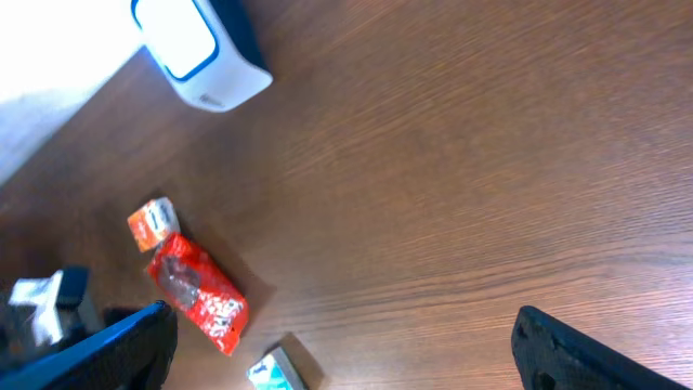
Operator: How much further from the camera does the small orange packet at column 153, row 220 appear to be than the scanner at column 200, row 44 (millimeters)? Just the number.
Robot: 139
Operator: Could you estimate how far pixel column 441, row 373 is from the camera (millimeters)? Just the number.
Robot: 344
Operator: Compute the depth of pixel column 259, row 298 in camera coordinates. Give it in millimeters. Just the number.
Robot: 439
